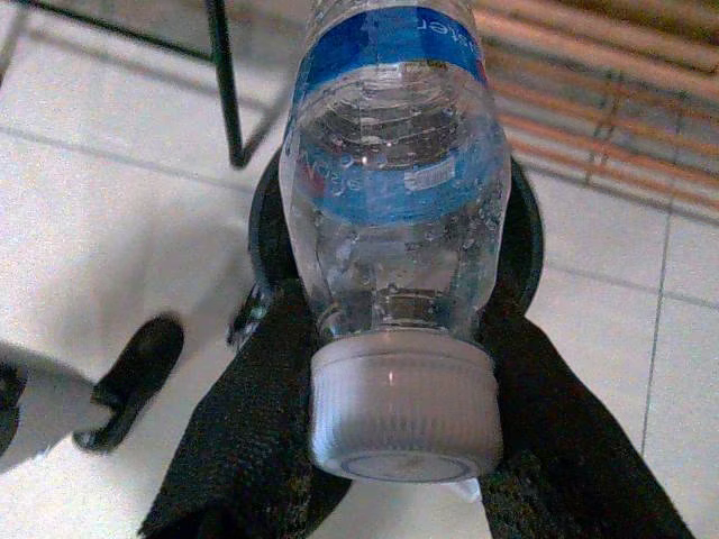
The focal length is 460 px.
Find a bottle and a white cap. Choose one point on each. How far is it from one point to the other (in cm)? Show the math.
Bottle: at (393, 168), depth ≈ 8.1 cm
White cap: at (401, 410), depth ≈ 5.9 cm
Difference in the image plane ≈ 3.6 cm
Depth difference = 8.1 − 5.9 = 2.2 cm
Total distance = √(difference in the image plane² + depth difference²) = √(3.6² + 2.2²) = 4.2 cm
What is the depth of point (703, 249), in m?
0.65
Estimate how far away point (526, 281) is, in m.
0.39
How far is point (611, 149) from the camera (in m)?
0.65
